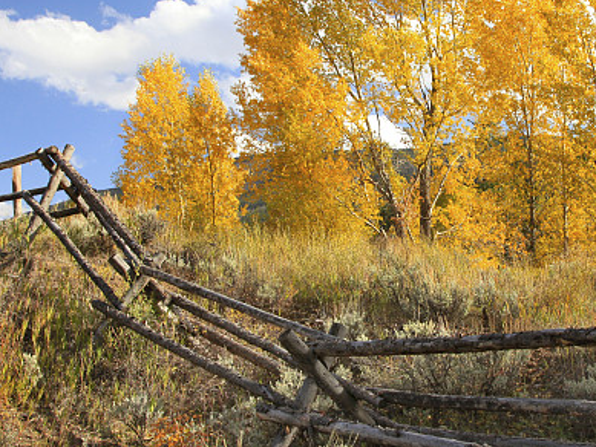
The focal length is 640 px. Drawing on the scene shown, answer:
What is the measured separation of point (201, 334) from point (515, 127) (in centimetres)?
1087

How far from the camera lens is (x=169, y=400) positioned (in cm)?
709

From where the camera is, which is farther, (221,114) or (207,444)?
(221,114)

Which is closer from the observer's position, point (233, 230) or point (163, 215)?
point (233, 230)

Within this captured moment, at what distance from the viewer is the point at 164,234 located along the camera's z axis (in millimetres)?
11984

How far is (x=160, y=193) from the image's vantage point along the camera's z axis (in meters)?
23.2

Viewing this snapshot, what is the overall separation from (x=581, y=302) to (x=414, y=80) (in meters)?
8.27

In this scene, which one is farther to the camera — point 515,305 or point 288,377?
point 515,305

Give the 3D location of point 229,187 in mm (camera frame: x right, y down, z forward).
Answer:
(-2180, -1200, 22029)

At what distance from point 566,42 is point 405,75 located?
4462 millimetres

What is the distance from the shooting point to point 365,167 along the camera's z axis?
51.4ft

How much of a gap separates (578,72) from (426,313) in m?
10.1

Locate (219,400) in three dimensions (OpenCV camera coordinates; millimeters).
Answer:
(-784, 1849, 6993)

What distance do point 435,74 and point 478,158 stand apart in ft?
9.61

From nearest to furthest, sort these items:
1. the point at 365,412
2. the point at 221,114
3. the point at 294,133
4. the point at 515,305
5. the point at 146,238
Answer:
the point at 365,412, the point at 515,305, the point at 146,238, the point at 294,133, the point at 221,114

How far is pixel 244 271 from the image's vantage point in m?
10.1

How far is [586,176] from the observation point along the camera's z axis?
15658 millimetres

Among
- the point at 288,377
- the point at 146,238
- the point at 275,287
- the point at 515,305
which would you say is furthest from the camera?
the point at 146,238

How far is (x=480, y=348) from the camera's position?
3.69m

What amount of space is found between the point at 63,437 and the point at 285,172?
1073cm

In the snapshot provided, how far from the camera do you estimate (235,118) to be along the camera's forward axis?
1734cm

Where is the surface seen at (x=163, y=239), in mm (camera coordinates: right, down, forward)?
(-2259, 273, 11725)

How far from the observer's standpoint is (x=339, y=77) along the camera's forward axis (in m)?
15.3
